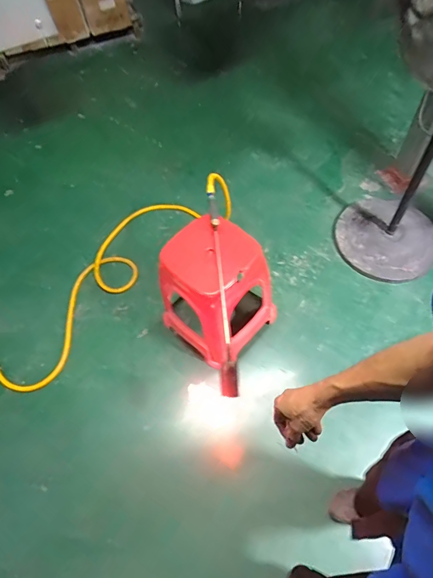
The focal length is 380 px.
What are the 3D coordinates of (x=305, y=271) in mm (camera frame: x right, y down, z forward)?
(387, -77, 1652)

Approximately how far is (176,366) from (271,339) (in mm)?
391

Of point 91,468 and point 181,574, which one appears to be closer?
point 181,574

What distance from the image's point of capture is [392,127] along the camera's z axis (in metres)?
2.287

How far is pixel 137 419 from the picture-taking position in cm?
143.9

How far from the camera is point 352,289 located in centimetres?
160.2

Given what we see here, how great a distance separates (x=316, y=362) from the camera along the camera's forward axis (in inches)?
57.99

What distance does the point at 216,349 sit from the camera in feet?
4.416

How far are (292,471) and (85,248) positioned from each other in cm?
131.6

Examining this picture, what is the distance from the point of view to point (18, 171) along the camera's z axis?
2.083 m

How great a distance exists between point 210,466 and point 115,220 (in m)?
1.217

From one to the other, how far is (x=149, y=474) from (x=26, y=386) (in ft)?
1.918

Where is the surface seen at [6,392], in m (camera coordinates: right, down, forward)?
(-0.812, 0.401, 1.469)

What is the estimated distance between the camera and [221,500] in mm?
1325

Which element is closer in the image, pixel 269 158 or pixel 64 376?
pixel 64 376

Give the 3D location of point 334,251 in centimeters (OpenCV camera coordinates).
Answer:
(52.5, -16.8, 169.9)

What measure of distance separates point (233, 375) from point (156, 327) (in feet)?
2.055

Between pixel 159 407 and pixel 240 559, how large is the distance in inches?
22.09

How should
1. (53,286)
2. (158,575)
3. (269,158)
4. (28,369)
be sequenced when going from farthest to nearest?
(269,158)
(53,286)
(28,369)
(158,575)

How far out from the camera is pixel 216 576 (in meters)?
1.197

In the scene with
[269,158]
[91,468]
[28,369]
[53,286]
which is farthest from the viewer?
[269,158]

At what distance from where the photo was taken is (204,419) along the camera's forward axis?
1.428 m

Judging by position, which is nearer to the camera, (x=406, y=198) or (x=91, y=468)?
(x=91, y=468)
